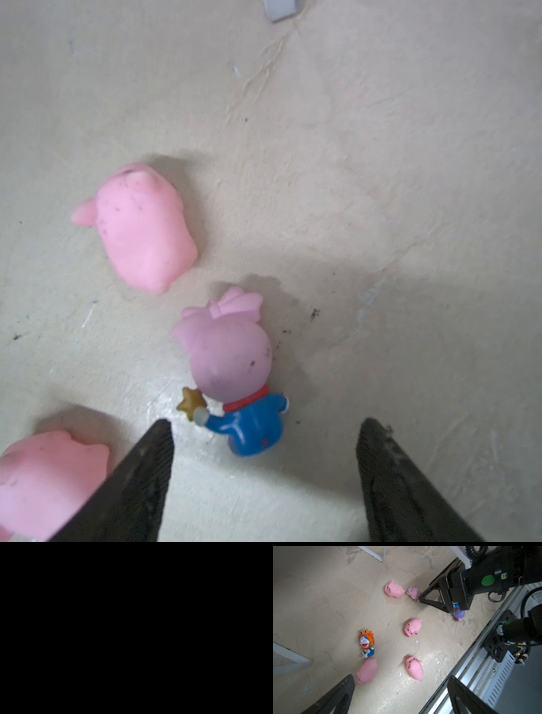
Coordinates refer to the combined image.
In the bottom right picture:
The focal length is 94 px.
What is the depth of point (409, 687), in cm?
20.9
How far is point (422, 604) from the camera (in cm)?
26.8
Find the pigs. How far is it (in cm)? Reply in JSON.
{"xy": [412, 628], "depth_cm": 21.6}
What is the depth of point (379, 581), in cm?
25.2
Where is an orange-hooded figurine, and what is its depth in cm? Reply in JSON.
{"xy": [366, 643], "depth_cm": 18.6}
